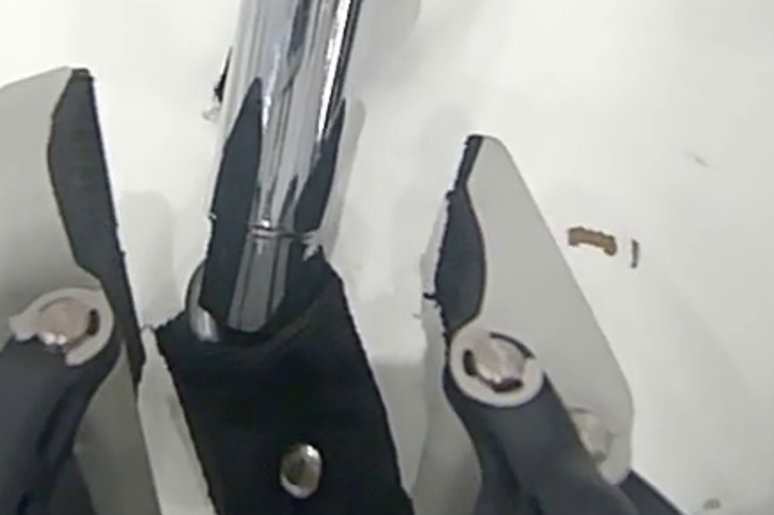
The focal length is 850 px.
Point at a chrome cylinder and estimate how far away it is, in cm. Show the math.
Pixel: (289, 66)
Endpoints: (222, 153), (337, 170)
Apparent size = sqrt((337 - 222)^2 + (170 - 153)^2) = 116 px
Physical size: about 1.6 cm
Depth = focal length * physical size / apparent size = 850 * 1.6 / 116 = 11.7 cm
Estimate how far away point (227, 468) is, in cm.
12.1
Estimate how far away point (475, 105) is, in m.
0.154
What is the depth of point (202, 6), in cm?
16.5
